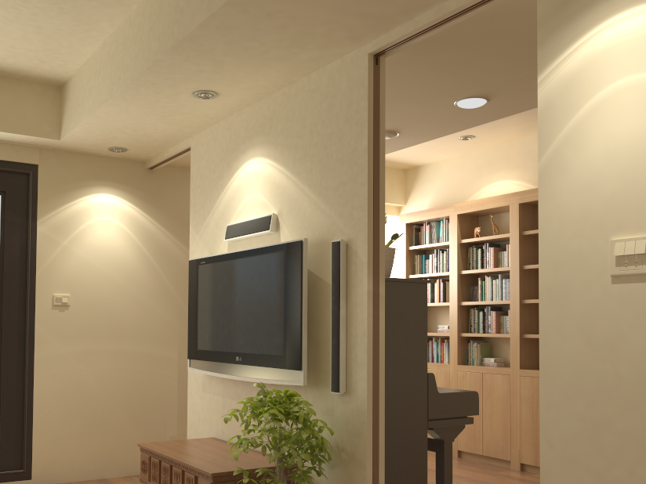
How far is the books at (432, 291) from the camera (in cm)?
721.6
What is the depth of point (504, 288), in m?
6.43
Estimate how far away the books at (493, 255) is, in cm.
657.7
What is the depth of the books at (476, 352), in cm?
670.1
